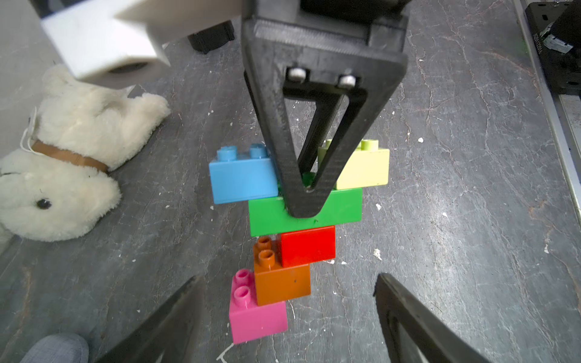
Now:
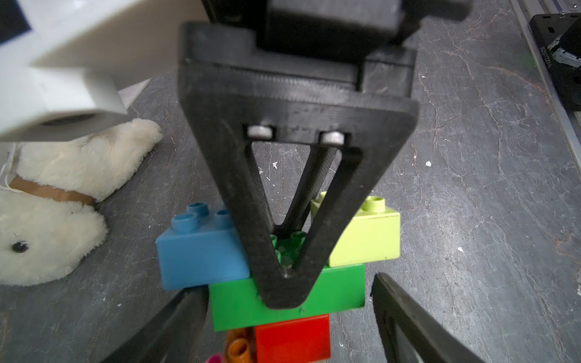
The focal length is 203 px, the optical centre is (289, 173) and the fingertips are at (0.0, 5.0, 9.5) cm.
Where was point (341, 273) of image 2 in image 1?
[344, 195]
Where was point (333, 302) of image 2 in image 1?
[338, 218]
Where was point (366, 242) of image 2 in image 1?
[363, 172]
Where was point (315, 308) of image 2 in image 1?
[325, 221]
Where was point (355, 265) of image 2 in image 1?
[354, 189]
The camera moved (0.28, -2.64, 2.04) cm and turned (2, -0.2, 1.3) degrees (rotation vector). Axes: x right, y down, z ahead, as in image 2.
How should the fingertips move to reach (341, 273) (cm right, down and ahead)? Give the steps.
Same point in image 1: (344, 195)
Lens distortion: small
With the camera's turn undone = (344, 195) rotated by (-2, 0.2, -1.3) degrees = (346, 201)
Parallax in y = 201 - 273 = -72 px
Pixels from centre = 201 - 173 = 28 px
Depth = (focal length × move down - pixels from centre × move ahead) / parallax = (203 × (-2.64) - 28 × 2.04) / (-72) = (-535.92 - 57.12) / (-72) = -593.04 / (-72) = 8.2 cm
Right of the camera ≈ 2.1 cm
Down from the camera ≈ 3.8 cm
From the fingertips = (right, down, depth) - fingertips = (2.1, 3.8, 8.2) - (0.0, 5.0, 9.5) = (2.1, -1.2, -1.3) cm
Between the fingers? maybe
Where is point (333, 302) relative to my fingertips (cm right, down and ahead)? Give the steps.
Same point in image 1: (338, 218)
Lens distortion: small
With the camera's turn undone = (338, 218) rotated by (-2, 0.2, -1.3) degrees = (340, 224)
Parallax in y = 224 - 302 = -78 px
Pixels from centre = 224 - 173 = 51 px
Depth = (focal length × move down - pixels from centre × move ahead) / parallax = (203 × (-2.64) - 51 × 2.04) / (-78) = (-535.92 - 104.04) / (-78) = -639.96 / (-78) = 8.2 cm
Right of the camera ≈ 1.8 cm
Down from the camera ≈ 4.9 cm
From the fingertips = (right, down, depth) - fingertips = (1.8, 4.9, 8.2) - (0.0, 5.0, 9.5) = (1.8, -0.1, -1.3) cm
Between the fingers? yes
